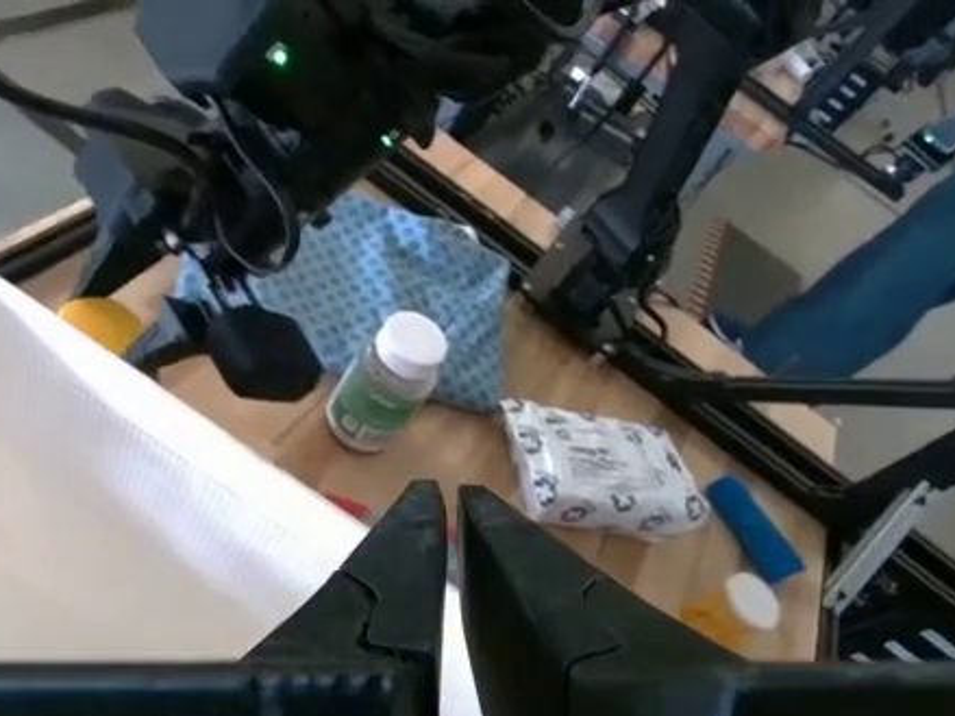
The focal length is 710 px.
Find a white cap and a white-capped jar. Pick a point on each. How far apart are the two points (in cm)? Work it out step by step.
White cap: at (410, 340), depth ≈ 50.4 cm
White-capped jar: at (390, 379), depth ≈ 50.4 cm
Difference across the image ≈ 3.1 cm
Depth difference = 50.4 − 50.4 = 0.0 cm
Total distance = √(difference across the image² + depth difference²) = √(3.1² + 0.0²) = 3.1 cm
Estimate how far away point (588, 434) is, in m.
0.632
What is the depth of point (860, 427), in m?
0.923
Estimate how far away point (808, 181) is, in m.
3.861
